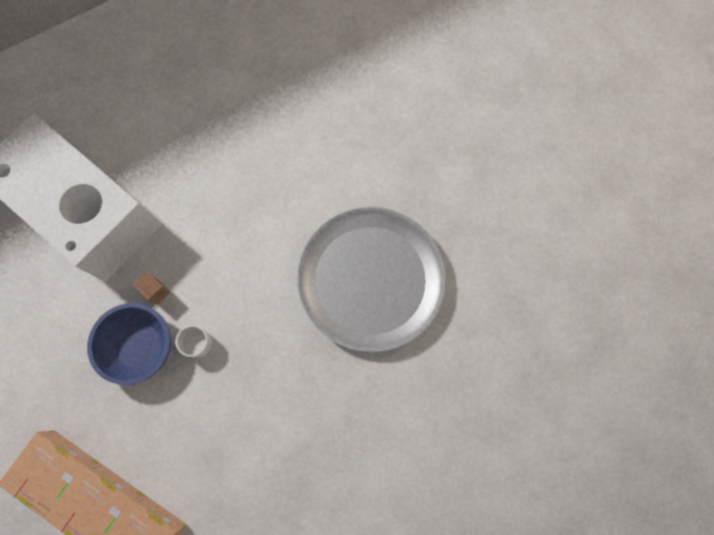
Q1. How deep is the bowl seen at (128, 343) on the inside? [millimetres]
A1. 28

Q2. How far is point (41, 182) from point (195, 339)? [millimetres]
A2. 232

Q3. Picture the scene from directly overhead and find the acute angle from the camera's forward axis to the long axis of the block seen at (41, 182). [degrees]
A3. 54

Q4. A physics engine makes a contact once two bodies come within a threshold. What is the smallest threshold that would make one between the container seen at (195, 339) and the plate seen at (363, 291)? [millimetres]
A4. 107

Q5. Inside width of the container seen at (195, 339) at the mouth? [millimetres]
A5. 31

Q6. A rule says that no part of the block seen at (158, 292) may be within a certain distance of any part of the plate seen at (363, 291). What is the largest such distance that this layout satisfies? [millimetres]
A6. 145

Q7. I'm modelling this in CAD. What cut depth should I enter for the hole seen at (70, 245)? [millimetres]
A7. 11

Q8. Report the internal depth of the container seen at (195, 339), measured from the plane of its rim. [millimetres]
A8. 19

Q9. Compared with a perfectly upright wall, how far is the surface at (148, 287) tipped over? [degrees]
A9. 90

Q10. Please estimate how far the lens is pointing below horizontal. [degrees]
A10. 76

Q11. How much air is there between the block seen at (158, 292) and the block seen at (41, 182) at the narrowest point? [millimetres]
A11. 40

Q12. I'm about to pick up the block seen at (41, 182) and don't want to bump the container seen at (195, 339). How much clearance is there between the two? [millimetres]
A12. 112

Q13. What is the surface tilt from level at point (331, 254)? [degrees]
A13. 0

